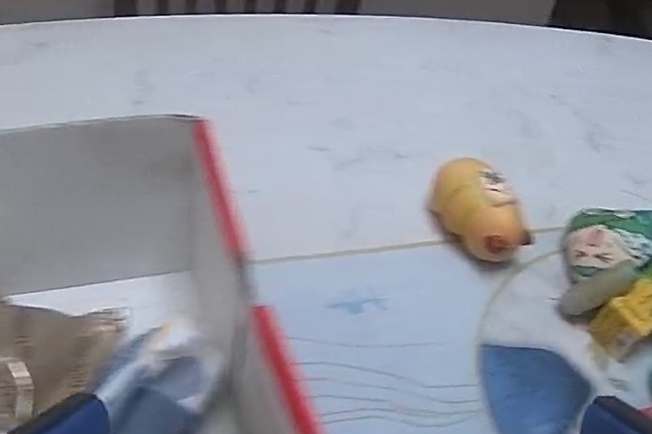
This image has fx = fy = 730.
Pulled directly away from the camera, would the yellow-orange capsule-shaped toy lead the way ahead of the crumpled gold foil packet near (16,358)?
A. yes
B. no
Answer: A
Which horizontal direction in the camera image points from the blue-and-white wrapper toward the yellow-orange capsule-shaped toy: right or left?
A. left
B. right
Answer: B
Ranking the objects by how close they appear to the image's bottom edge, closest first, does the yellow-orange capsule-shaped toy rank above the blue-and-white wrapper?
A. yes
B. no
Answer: B
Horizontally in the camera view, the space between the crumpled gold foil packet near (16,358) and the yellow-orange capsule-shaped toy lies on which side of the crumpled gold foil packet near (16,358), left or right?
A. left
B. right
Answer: B
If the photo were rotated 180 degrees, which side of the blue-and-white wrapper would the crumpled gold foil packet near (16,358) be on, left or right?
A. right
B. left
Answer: A
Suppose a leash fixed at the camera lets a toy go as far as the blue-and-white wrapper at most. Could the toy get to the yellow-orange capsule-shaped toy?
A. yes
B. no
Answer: B
